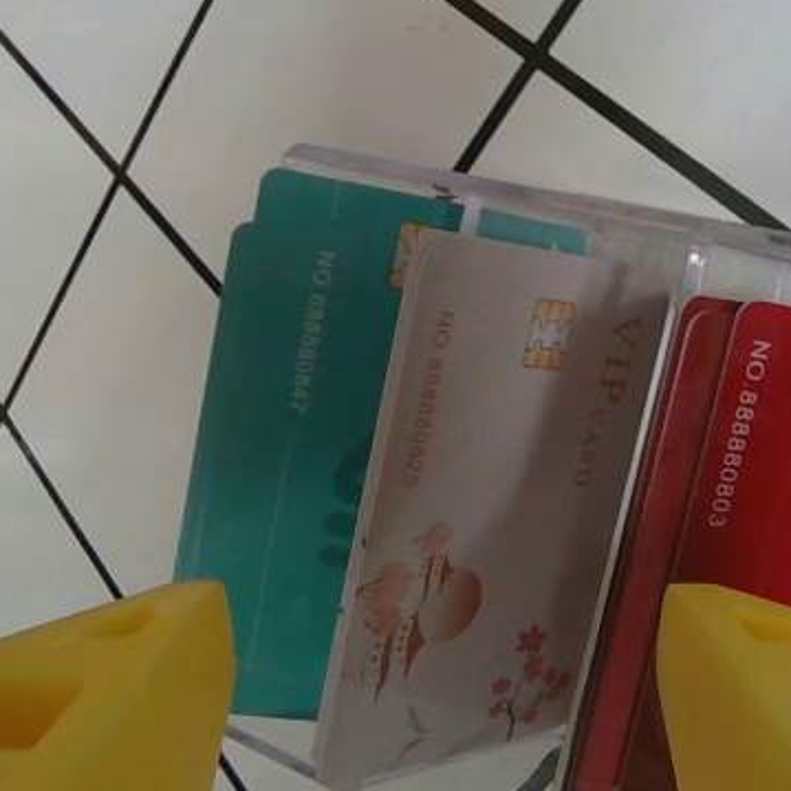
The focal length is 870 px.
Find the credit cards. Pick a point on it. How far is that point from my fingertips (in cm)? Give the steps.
Where the fingertips would meet: pixel (445, 624), depth ≈ 9.4 cm
Credit cards: pixel (492, 503), depth ≈ 13.1 cm
Ahead = object depth - fingertip depth = 13.1 - 9.4 = 3.7 cm
Right of the fingertips ≈ 0.8 cm
Down from the fingertips ≈ -0.5 cm
Straight-line distance = sqrt(ahead^2 + right^2 + down^2) = sqrt(3.7^2 + 0.8^2 + (-0.5)^2) = 3.8 cm
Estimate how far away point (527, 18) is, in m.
0.189
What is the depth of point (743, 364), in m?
0.117
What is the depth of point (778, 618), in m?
0.081
